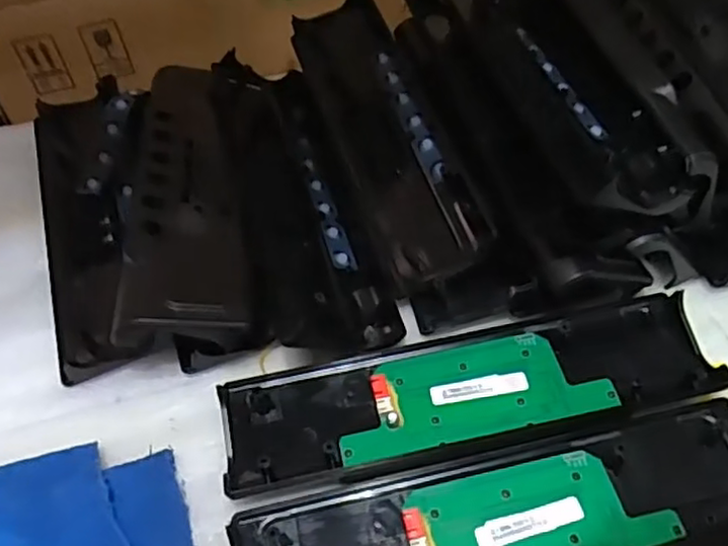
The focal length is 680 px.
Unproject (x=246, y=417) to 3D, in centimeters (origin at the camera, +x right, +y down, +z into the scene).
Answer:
(-6.0, 7.4, 34.7)

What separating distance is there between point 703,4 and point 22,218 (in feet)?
1.444

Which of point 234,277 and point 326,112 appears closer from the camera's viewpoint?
point 234,277

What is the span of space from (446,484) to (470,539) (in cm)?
2.7

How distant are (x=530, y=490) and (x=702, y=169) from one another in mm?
182

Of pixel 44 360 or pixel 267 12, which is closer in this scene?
pixel 44 360

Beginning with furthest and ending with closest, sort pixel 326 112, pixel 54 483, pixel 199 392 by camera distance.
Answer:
pixel 326 112 → pixel 199 392 → pixel 54 483

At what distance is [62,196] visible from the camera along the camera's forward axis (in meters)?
0.449

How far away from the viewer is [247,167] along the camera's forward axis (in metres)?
0.434

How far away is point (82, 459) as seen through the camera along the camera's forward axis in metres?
0.328

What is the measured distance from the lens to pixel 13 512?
316 mm

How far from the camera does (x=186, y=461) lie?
0.334m

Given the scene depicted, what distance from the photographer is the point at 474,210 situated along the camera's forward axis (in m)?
0.368

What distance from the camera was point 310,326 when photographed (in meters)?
0.359

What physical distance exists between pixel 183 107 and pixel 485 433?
0.990 feet

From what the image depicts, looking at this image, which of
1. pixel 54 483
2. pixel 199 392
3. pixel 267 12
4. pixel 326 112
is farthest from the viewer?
pixel 267 12

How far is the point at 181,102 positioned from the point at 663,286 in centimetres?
33.6

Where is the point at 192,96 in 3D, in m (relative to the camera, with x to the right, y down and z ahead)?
(-0.121, -0.124, 0.486)

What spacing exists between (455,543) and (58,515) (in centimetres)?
18.1

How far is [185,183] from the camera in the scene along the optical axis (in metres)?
0.403

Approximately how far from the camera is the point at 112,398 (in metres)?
0.360

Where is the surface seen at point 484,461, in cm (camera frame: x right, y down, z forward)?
(5.7, 9.0, 31.7)
